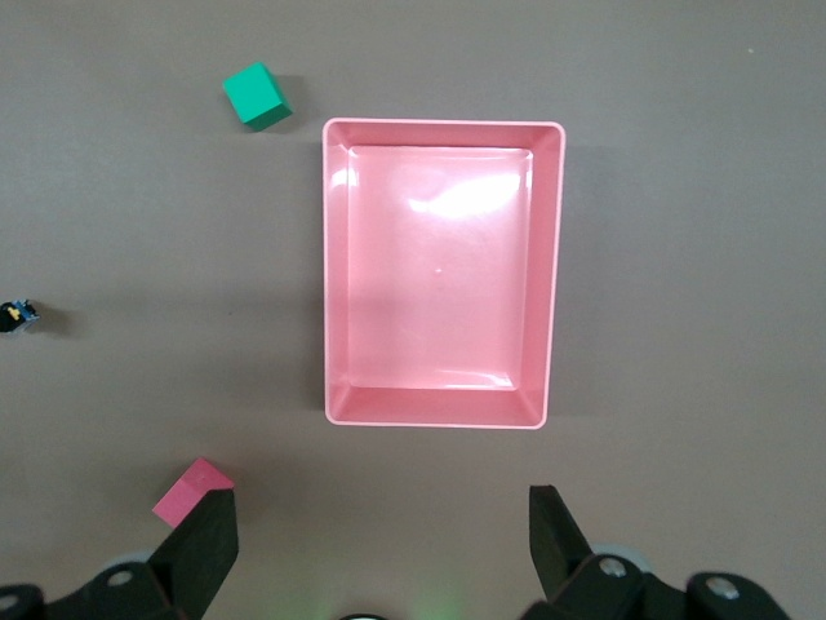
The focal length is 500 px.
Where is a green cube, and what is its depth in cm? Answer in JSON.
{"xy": [260, 102], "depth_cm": 53.7}
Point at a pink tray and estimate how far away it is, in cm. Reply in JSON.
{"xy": [443, 207], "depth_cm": 59.9}
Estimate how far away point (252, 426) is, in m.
0.65
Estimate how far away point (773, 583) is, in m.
0.68
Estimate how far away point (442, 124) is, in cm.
49.2
